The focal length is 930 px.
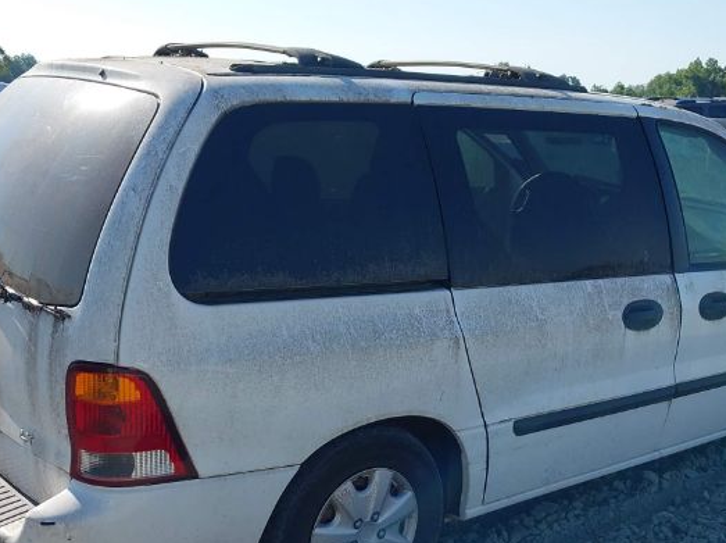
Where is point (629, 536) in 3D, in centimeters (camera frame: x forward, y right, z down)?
(389, 114, 113)

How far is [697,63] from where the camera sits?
6442cm

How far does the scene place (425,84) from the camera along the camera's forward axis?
3.41m

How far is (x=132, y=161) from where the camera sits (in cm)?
271

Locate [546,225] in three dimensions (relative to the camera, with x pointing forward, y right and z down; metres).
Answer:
(3.48, 0.68, -0.17)

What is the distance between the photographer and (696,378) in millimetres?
3980

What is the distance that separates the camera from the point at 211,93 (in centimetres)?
284

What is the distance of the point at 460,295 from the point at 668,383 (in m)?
1.22

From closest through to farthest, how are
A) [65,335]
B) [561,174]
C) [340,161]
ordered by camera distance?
[65,335]
[340,161]
[561,174]

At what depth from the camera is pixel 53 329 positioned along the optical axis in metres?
2.60

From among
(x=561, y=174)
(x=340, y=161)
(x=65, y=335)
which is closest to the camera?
(x=65, y=335)

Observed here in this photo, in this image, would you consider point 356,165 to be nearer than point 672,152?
Yes

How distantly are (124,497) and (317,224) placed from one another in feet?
3.28

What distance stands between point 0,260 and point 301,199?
0.94m

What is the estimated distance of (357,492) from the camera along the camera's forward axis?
307 cm

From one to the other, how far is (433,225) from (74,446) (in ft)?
4.45

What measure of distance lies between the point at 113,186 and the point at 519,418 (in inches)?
64.8

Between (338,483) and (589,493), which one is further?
(589,493)

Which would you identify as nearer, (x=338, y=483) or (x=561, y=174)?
(x=338, y=483)

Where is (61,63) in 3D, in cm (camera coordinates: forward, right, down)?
(346, -108, -75)

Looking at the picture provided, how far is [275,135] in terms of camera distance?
2.94m

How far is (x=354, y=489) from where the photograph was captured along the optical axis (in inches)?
121

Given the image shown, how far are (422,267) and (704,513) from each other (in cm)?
200
